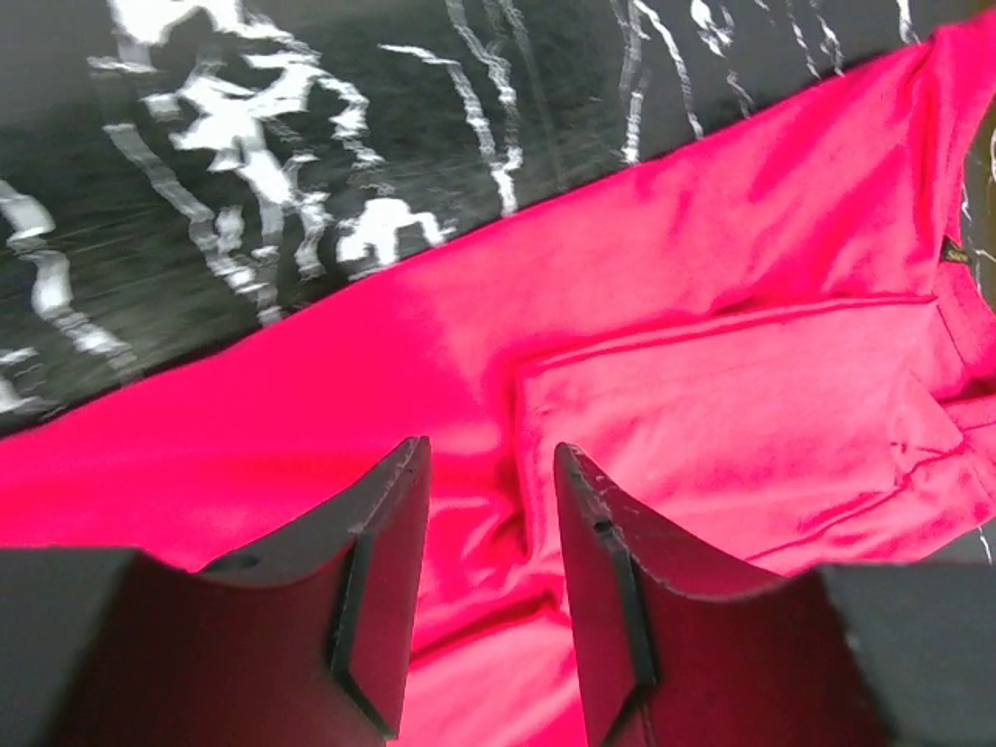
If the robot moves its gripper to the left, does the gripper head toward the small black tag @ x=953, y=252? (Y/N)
N
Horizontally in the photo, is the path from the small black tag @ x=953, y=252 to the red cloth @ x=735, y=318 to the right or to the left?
left
